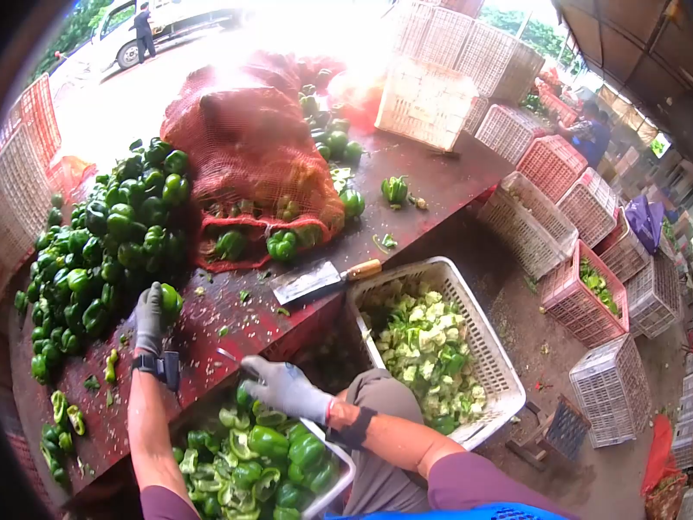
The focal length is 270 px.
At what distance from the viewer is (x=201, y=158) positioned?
563 millimetres

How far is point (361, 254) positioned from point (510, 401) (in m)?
0.608

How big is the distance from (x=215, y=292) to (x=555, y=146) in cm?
178.6

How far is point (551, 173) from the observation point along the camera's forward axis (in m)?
1.156

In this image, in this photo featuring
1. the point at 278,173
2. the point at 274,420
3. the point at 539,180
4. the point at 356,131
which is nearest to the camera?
the point at 274,420

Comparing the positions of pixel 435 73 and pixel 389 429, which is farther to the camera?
pixel 435 73

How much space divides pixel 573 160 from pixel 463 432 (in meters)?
1.578

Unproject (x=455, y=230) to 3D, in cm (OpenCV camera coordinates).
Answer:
(50.0, -14.1, 115.6)

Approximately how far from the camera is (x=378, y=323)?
725mm

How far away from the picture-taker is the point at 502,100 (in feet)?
4.081

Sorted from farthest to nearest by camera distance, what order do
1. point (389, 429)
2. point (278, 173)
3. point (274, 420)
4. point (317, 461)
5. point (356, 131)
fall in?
point (356, 131) → point (278, 173) → point (274, 420) → point (317, 461) → point (389, 429)

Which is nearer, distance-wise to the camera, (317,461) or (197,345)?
(317,461)

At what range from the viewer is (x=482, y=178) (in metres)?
0.989

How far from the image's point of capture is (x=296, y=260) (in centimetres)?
63.0

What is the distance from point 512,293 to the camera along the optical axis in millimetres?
1061

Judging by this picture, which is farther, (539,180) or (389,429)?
(539,180)

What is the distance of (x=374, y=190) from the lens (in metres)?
0.814

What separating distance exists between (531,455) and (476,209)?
3.813 ft

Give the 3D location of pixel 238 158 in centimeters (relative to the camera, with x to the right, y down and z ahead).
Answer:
(-26.5, -24.2, 57.3)

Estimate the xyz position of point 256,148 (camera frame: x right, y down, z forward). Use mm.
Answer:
(-224, -269, 582)

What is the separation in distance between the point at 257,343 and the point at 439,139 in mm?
957

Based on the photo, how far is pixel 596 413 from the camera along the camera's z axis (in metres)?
0.651

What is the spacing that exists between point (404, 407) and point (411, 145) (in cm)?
92.8
